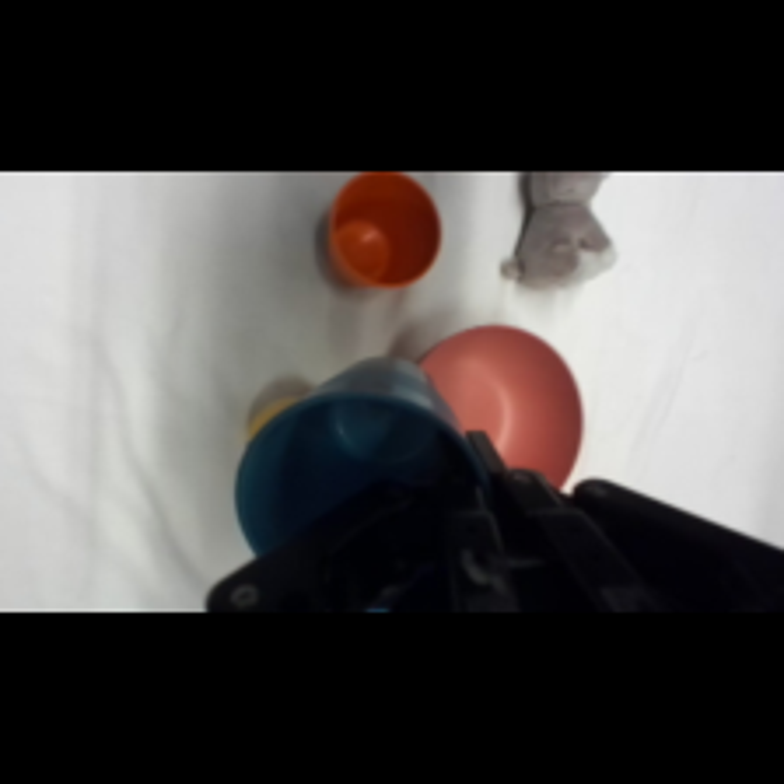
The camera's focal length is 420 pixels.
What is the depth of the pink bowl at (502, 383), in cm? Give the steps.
Physical size: about 15.7 cm
Opposite edges: (467, 334), (570, 471)
Size in the image = sqrt((570 - 467)^2 + (471 - 334)^2) = 171 px
Depth = focal length * physical size / size in the image = 420 * 15.7 / 171 = 38.6 cm
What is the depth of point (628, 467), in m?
0.478
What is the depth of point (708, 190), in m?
0.465
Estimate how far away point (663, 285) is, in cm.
46.2
